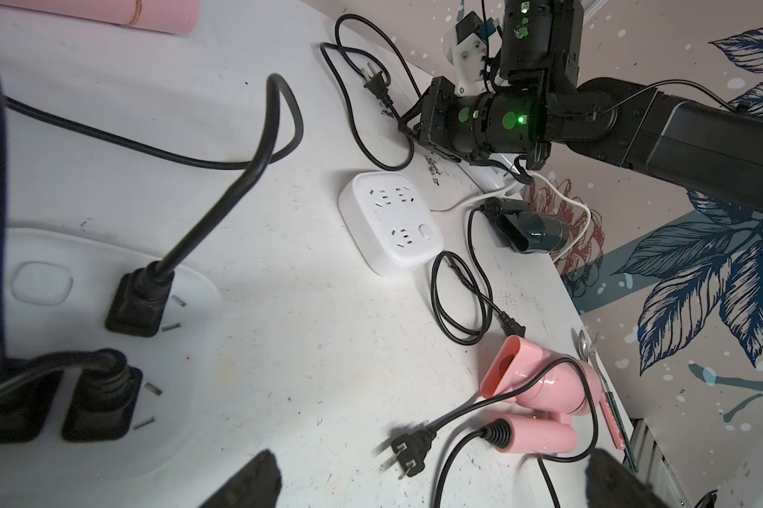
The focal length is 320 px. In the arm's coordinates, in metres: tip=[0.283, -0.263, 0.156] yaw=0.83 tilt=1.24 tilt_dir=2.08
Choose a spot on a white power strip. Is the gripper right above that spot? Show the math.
White power strip: pixel (395, 232)
Going straight down, the gripper lands at: (256, 502)
Gap right in the image: about 0.051 m
Gap up in the image: about 0.202 m
Image right, in the arm's axes = (cos(yaw), sin(yaw)) = (cos(0.83), sin(0.83)) = (0.675, 0.738)
Image up, in the arm's axes = (-sin(yaw), cos(yaw)) = (-0.738, 0.675)
Move = gap right * image right + gap up * image up = 0.051 * (0.675, 0.738) + 0.202 * (-0.738, 0.675) = (-0.115, 0.174) m
Target = tip + move = (0.283, -0.263) + (-0.115, 0.174) = (0.168, -0.089) m
Distance to move = sqrt((-0.115)^2 + 0.174^2) = 0.209 m
Lined up (within 0.02 m)? 0.209 >= 0.02, so no
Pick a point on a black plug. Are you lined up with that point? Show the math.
Black plug: pixel (411, 446)
Going straight down, the gripper lands at: (256, 502)
Gap right in the image: about 0.093 m
Gap up in the image: about 0.036 m
Image right, in the arm's axes = (cos(yaw), sin(yaw)) = (cos(0.83), sin(0.83)) = (0.675, 0.738)
Image up, in the arm's axes = (-sin(yaw), cos(yaw)) = (-0.738, 0.675)
Move = gap right * image right + gap up * image up = 0.093 * (0.675, 0.738) + 0.036 * (-0.738, 0.675) = (0.036, 0.093) m
Target = tip + move = (0.283, -0.263) + (0.036, 0.093) = (0.319, -0.170) m
Distance to move = sqrt(0.036^2 + 0.093^2) = 0.100 m
Lined up (within 0.02 m)? 0.100 >= 0.02, so no
